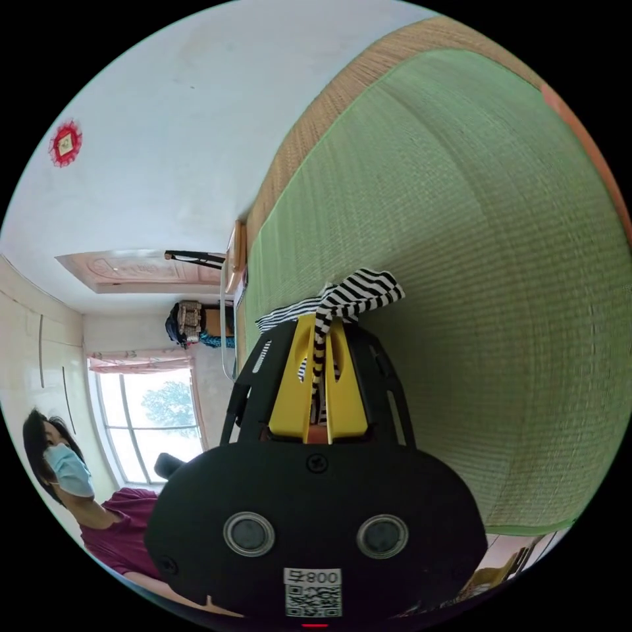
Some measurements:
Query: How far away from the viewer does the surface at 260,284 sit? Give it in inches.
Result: I'd say 33.2 inches.
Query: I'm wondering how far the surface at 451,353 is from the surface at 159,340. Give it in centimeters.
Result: Best guess: 418.0 centimeters.
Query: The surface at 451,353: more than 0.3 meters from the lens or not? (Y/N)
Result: N.
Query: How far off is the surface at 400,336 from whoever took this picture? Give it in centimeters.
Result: About 24.9 centimeters from the camera.
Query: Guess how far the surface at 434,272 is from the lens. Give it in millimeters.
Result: Roughly 204 millimeters.
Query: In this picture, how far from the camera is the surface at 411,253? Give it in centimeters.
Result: 23.0 centimeters, roughly.
